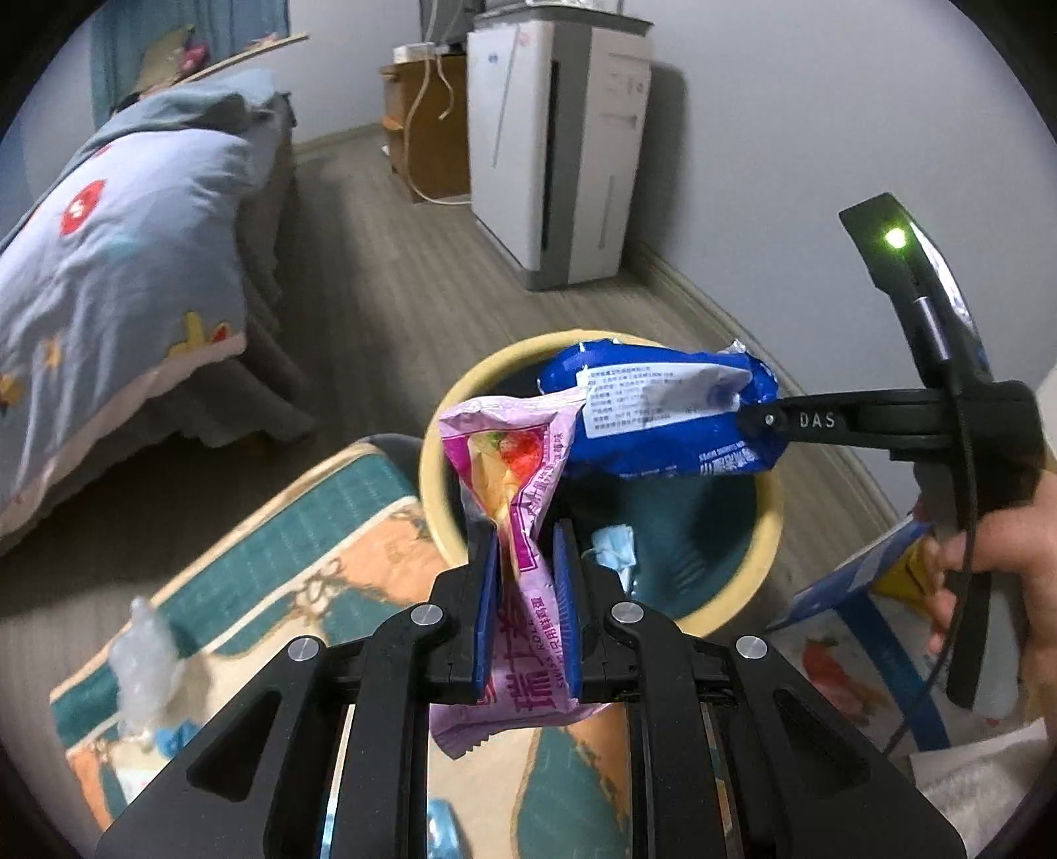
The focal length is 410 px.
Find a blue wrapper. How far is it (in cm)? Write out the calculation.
Position in the image: (658, 413)
Edge pixels: (659, 347), (664, 475)
Apparent size = √((664 - 659)² + (475 - 347)²) = 128 px
True size ≈ 6.9 cm
Depth = focal length × true size / apparent size = 410 × 6.9 / 128 = 22.1 cm
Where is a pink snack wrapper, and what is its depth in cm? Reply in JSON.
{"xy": [508, 448], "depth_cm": 12.9}
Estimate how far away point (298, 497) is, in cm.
27.0
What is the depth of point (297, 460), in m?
0.562
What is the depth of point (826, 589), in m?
0.353
